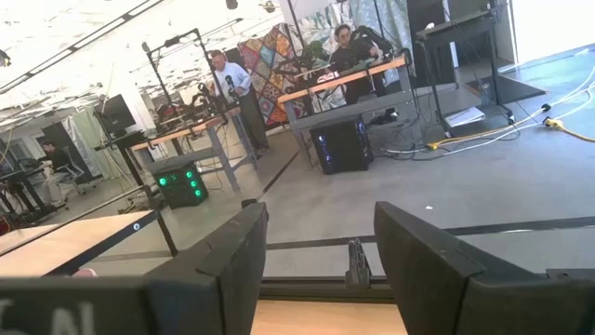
**Question:** how far away is the spot at pixel (424, 114) from the camera in this shot
[1] 20.0 feet
[2] 9.9 feet
[3] 4.9 feet
**Answer:** 2

**Question:** how far away is the spot at pixel (434, 131) from the camera in this shot
[1] 16.5 feet
[2] 27.9 feet
[3] 9.8 feet
[4] 5.8 feet
**Answer:** 3

**Question:** how far away is the spot at pixel (482, 72) from the camera in this shot
[1] 10.6 feet
[2] 21.8 feet
**Answer:** 1

**Question:** how far away is the spot at pixel (433, 174) from the camera in this shot
[1] 7.5 feet
[2] 3.7 feet
[3] 15.3 feet
**Answer:** 1

**Question:** how far away is the spot at pixel (70, 156) from the camera in this shot
[1] 12.7 feet
[2] 19.7 feet
[3] 5.3 feet
[4] 8.2 feet
**Answer:** 1

**Question:** how far away is the spot at pixel (326, 117) from the camera in this shot
[1] 9.9 feet
[2] 5.7 feet
[3] 3.3 feet
[4] 1.9 feet
**Answer:** 1

**Question:** Please give distance of the spot at pixel (424, 114) from the spot at pixel (264, 176).
[1] 6.2 feet
[2] 9.3 feet
[3] 4.1 feet
**Answer:** 1

**Question:** What is the distance between the camera and the spot at pixel (264, 176)?
[1] 2.2 feet
[2] 3.9 feet
[3] 11.9 feet
[4] 6.8 feet
**Answer:** 3

